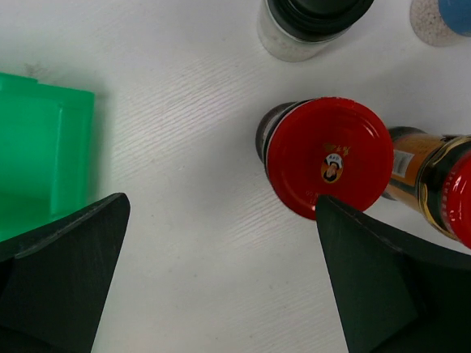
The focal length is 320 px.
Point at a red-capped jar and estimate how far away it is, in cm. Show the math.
Location: (323, 146)
Endpoints: (265, 168), (392, 144)
Apparent size = √((392 − 265)² + (168 − 144)²) = 129 px
Physical size ≈ 6.5 cm
Depth = focal length × physical size / apparent size = 320 × 6.5 / 129 = 16.1 cm
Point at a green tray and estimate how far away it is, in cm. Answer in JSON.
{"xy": [34, 125], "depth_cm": 29.0}
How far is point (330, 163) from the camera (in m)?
0.161
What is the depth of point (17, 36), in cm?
28.0
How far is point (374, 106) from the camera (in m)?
0.285
